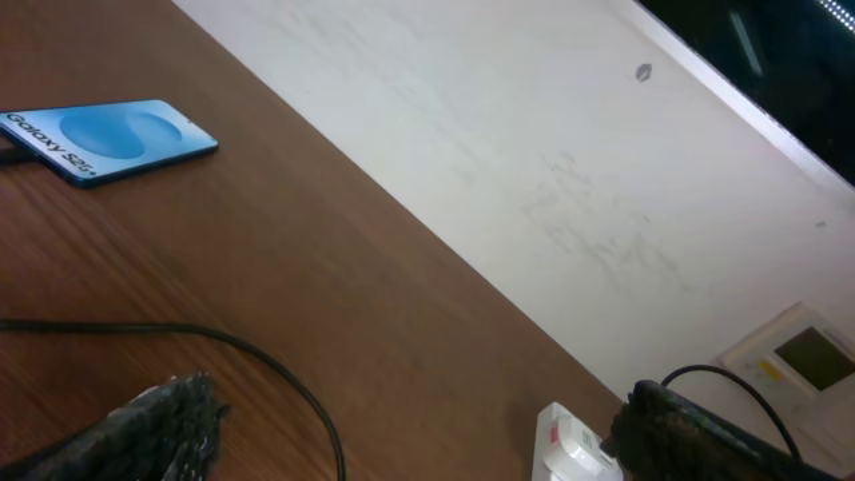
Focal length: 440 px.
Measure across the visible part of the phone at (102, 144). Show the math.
True span ~ 15.2 cm
Edge pixels: (31, 151), (208, 135)
Span in the image = sqrt((208 - 31)**2 + (151 - 135)**2) = 178 px
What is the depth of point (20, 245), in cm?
24.6
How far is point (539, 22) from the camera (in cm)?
53.8
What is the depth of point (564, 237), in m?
0.602
